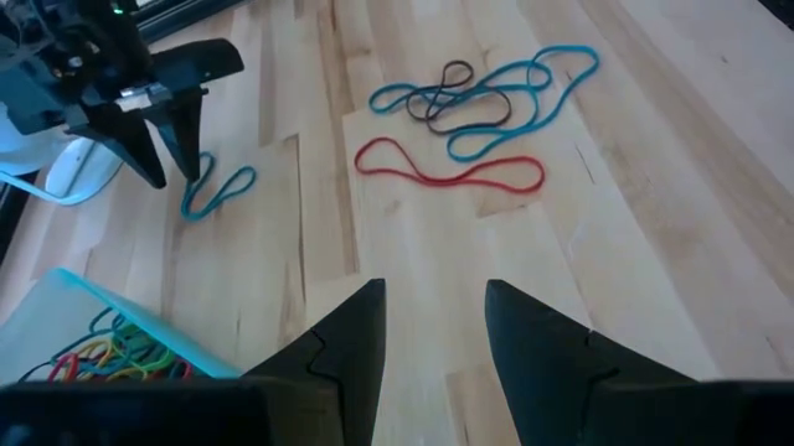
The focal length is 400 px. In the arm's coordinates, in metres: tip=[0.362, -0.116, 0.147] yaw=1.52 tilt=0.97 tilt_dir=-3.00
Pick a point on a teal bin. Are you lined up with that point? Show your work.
Teal bin: pixel (65, 301)
Going straight down, the gripper lands at: (488, 395)
Gap right in the image ≈ -0.297 m
Gap up in the image ≈ 0.072 m
Image right, in the arm's axes = (cos(yaw), sin(yaw)) = (cos(1.52), sin(1.52)) = (0.051, 0.999)
Image up, in the arm's axes = (-sin(yaw), cos(yaw)) = (-0.999, 0.051)
Move = gap right × image right + gap up × image up = -0.297 × (0.051, 0.999) + 0.072 × (-0.999, 0.051) = (-0.087, -0.293) m
Target = tip + move = (0.362, -0.116) + (-0.087, -0.293) = (0.275, -0.409) m
Length of the move = √((-0.087)² + (-0.293)²) = 0.306 m
Lined up (within 0.02 m)? 0.306 ≥ 0.02, so no
